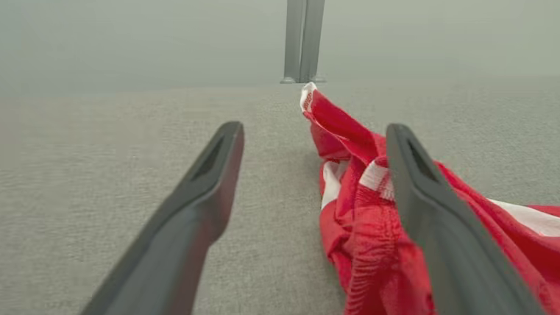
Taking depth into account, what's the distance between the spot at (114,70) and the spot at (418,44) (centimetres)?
~65.1 cm

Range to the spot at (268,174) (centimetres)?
~30.6 cm

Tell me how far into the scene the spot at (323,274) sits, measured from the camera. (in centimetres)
~23.7 cm

